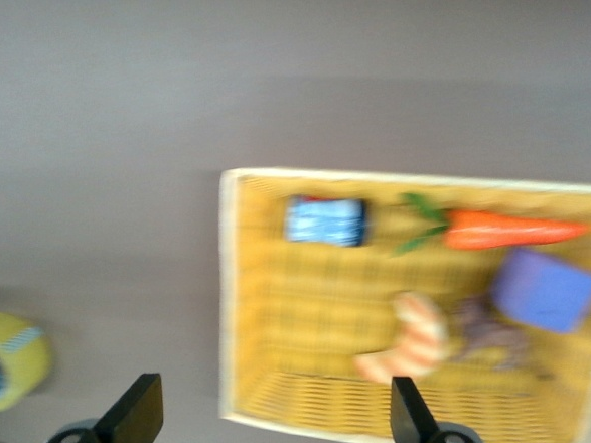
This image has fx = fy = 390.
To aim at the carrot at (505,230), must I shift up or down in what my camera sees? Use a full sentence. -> To be aimed dead at the carrot at (505,230), I should move in my camera view up.
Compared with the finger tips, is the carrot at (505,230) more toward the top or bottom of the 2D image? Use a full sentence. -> The carrot at (505,230) is closer to the top edge than the finger tips.
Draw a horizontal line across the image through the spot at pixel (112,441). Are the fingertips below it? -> No.
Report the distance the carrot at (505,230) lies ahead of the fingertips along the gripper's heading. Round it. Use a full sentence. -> Looking down the gripper's axis, the fingertips are behind the carrot at (505,230) by 22 cm.
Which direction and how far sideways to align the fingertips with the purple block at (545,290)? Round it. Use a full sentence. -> The left/right gap between the gripper fingers and the purple block at (545,290) measures 24 cm right.
